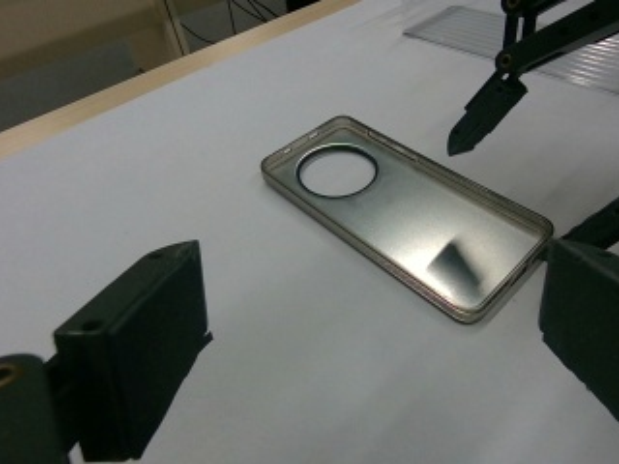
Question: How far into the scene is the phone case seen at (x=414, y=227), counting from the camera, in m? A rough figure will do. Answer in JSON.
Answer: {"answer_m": 0.24}

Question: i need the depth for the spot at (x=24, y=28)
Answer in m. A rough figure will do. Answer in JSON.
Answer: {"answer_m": 1.35}

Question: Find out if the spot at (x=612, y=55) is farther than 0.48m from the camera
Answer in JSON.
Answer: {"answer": false}

